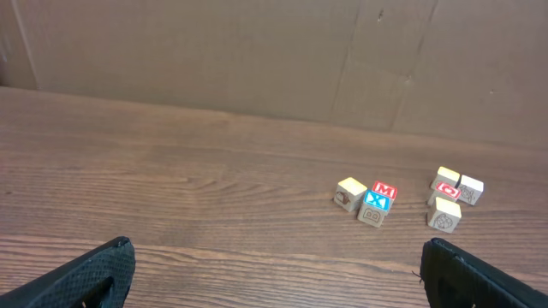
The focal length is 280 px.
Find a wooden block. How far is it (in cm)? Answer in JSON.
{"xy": [443, 216], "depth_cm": 35.5}
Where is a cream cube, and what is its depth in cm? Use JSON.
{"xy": [471, 186], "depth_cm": 41.7}
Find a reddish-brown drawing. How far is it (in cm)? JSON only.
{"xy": [341, 196], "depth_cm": 37.5}
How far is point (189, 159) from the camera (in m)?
0.425
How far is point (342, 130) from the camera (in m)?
0.602
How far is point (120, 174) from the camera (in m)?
0.372
